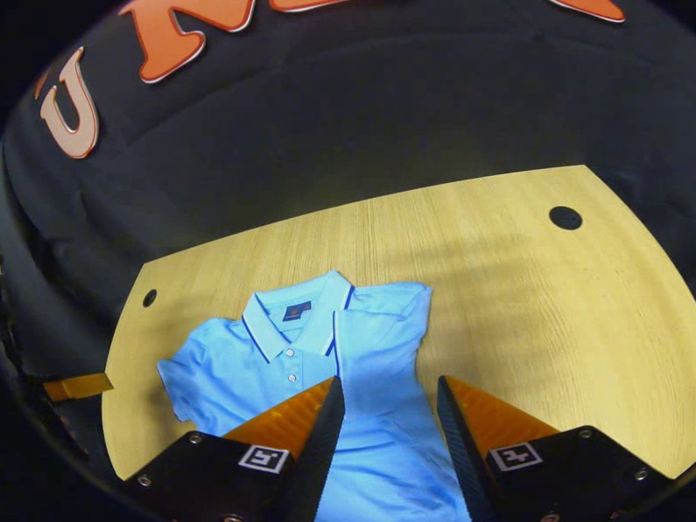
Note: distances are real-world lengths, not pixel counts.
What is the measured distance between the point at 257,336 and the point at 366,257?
196 millimetres

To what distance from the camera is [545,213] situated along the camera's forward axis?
1.087 feet

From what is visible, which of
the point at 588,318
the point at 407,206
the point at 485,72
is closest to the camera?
the point at 588,318

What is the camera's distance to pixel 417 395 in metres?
0.236

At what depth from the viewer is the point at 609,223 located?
27.1 cm

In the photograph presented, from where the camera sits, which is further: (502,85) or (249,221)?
(249,221)

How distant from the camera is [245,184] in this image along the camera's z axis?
436 millimetres

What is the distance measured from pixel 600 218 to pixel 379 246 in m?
0.346

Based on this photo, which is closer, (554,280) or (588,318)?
(588,318)

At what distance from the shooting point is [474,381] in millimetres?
228

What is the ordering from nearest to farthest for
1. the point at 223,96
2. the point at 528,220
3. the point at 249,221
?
1. the point at 223,96
2. the point at 528,220
3. the point at 249,221

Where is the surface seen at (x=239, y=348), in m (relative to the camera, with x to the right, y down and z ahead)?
(-0.153, 0.134, 0.351)

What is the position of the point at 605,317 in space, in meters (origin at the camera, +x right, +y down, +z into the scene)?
(0.277, 0.072, 0.204)

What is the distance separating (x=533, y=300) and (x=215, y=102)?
0.482 metres

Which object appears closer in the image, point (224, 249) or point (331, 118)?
point (331, 118)

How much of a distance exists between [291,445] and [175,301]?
513 mm

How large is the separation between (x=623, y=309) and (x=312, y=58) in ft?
1.608

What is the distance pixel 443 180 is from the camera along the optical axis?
439 millimetres

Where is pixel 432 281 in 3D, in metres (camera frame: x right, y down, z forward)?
(0.101, 0.029, 0.328)

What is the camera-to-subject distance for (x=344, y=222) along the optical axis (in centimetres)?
46.2

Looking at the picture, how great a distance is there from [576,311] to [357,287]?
0.270 m

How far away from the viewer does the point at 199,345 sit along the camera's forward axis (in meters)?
0.374

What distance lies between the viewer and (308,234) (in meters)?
0.474
